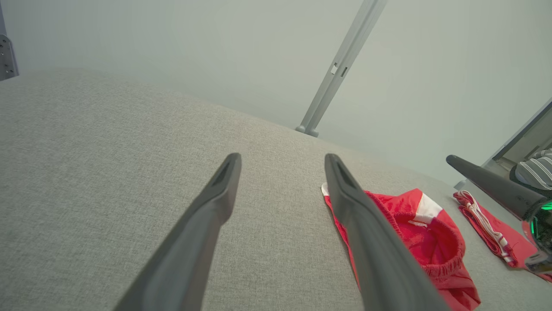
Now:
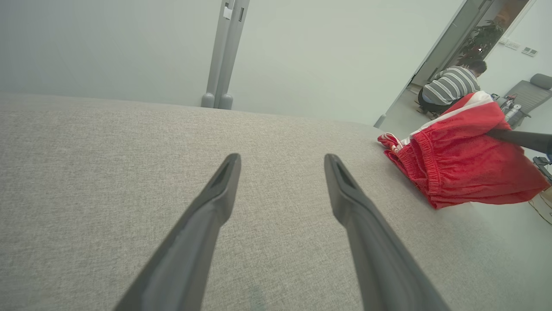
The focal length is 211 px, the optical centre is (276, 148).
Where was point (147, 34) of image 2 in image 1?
[273, 77]
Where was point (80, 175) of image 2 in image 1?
[255, 156]
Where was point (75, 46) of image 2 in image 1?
[227, 78]
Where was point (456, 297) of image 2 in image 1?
out of view
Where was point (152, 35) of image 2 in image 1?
[277, 79]
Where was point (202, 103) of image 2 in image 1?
hidden
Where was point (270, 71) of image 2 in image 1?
[355, 118]
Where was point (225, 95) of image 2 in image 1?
[313, 129]
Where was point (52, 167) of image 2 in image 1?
[241, 147]
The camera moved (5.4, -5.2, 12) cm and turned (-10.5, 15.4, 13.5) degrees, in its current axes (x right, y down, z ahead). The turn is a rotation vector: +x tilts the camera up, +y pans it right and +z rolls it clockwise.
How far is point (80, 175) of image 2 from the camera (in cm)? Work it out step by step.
Same point in image 1: (255, 156)
Lens distortion: too large to triangulate
Estimated depth ≈ 17.8 cm
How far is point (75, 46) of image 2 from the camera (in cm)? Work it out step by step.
Same point in image 1: (227, 78)
Lens distortion: too large to triangulate
Estimated depth ≈ 43.7 cm
